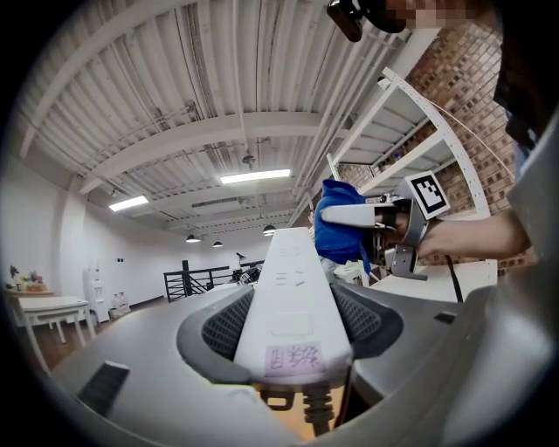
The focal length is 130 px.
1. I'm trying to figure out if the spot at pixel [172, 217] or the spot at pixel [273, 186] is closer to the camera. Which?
The spot at pixel [273, 186].
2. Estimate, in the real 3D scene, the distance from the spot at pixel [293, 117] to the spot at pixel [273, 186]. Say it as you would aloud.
One hundred seventy-three centimetres.
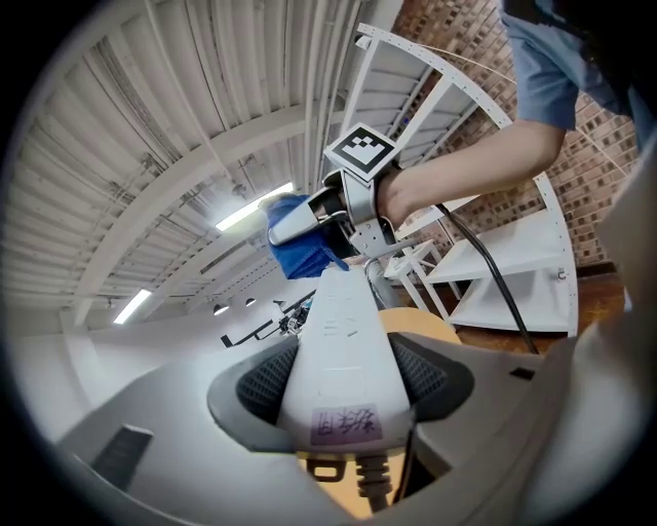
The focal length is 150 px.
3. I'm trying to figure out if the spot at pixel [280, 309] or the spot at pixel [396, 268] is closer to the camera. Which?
The spot at pixel [396, 268].
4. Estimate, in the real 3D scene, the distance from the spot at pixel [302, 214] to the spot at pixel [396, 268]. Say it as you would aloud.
One hundred thirty-two centimetres.
